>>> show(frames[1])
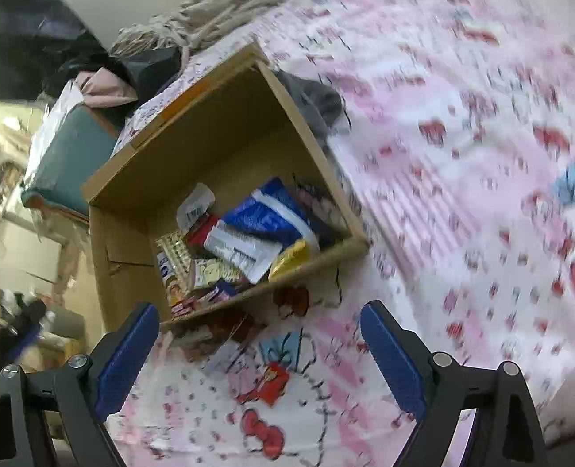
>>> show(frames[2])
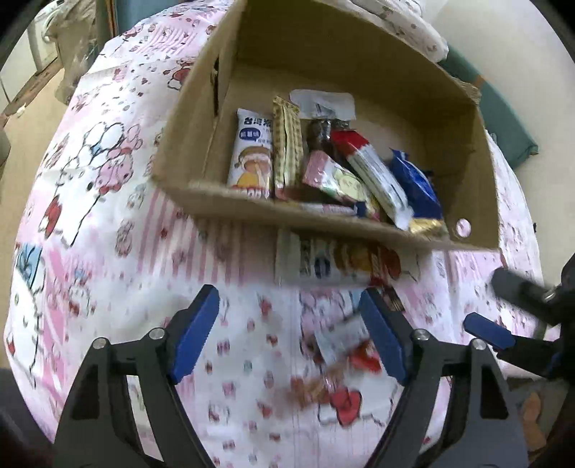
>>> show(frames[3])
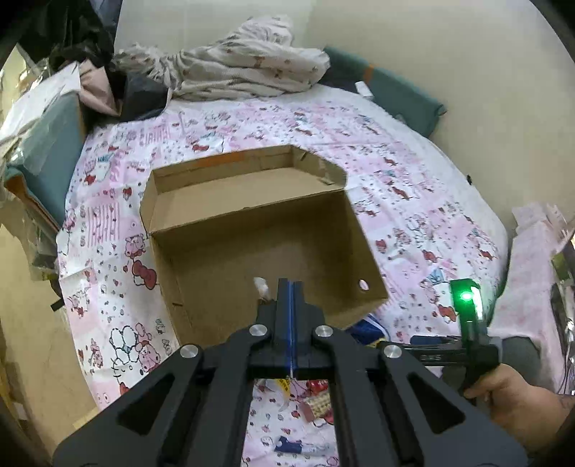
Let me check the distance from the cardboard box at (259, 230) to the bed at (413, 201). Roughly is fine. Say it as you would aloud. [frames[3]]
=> Forty-six centimetres
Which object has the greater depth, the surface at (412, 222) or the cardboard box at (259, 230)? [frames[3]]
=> The surface at (412, 222)
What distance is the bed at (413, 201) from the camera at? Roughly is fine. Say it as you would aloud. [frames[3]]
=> Fifty-six centimetres
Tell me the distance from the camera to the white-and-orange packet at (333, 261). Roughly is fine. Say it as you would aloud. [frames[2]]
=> Nineteen centimetres
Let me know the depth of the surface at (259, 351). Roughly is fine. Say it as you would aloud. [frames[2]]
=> Fourteen centimetres
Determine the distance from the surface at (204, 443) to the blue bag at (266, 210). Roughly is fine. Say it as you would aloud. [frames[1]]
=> Twenty-seven centimetres
